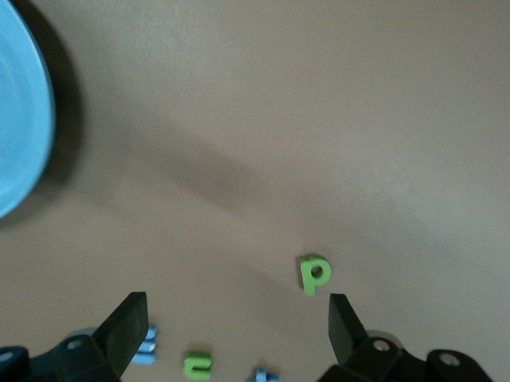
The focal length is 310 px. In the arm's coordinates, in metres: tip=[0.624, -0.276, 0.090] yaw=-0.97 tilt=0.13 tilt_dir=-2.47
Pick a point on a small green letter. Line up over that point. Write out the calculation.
Small green letter: at (315, 268)
Where the gripper would land: (243, 244)
Offset right in the picture ≈ 0.060 m
Offset up in the picture ≈ -0.023 m
Picture right, in the arm's axes = (cos(yaw), sin(yaw)) = (cos(-0.97), sin(-0.97)) = (0.565, -0.825)
Picture up, in the arm's axes = (-sin(yaw), cos(yaw)) = (0.825, 0.565)
Move = offset right * picture right + offset up * picture up = 0.060 * (0.565, -0.825) + (-0.023) * (0.825, 0.565) = (0.015, -0.062) m
Goal = tip + move = (0.624, -0.276) + (0.015, -0.062) = (0.639, -0.338) m
Distance to move = sqrt(0.015^2 + (-0.062)^2) = 0.064 m
Already lined up (within 0.02 m)? 0.064 >= 0.02, so no
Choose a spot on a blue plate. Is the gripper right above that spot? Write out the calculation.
Blue plate: at (27, 109)
Where the gripper would land: (243, 244)
Offset right in the picture ≈ -0.156 m
Offset up in the picture ≈ 0.112 m
Picture right, in the arm's axes = (cos(yaw), sin(yaw)) = (cos(-0.97), sin(-0.97)) = (0.565, -0.825)
Picture up, in the arm's axes = (-sin(yaw), cos(yaw)) = (0.825, 0.565)
Move = offset right * picture right + offset up * picture up = -0.156 * (0.565, -0.825) + 0.112 * (0.825, 0.565) = (0.004, 0.192) m
Goal = tip + move = (0.624, -0.276) + (0.004, 0.192) = (0.628, -0.084) m
Distance to move = sqrt(0.004^2 + 0.192^2) = 0.192 m
Lined up (within 0.02 m)? 0.192 >= 0.02, so no
